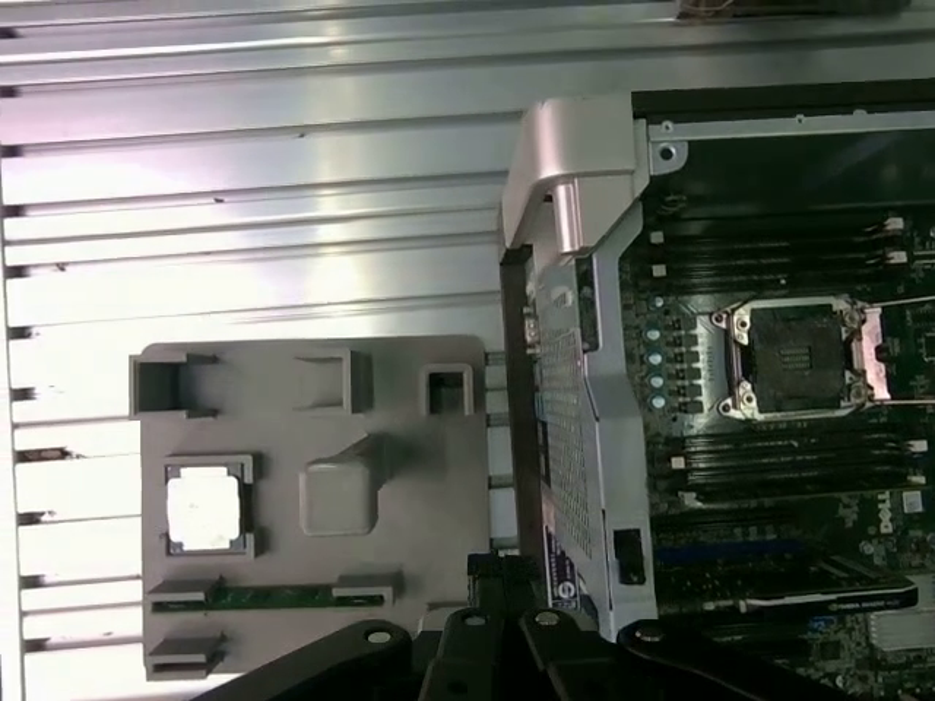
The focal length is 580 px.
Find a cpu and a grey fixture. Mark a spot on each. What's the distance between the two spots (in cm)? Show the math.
Cpu: at (200, 508), depth ~ 34.7 cm
Grey fixture: at (415, 570), depth ~ 36.4 cm
Difference in the image plane ~ 13.5 cm
Depth difference = 36.4 - 34.7 = 1.7 cm
Distance = sqrt(difference in the image plane**2 + depth difference**2) = sqrt(13.5**2 + 1.7**2) = 13.6 cm
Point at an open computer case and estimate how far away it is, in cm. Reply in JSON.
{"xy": [577, 294], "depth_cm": 22.3}
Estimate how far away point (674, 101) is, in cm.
21.0
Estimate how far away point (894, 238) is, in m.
0.348
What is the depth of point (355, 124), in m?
0.380
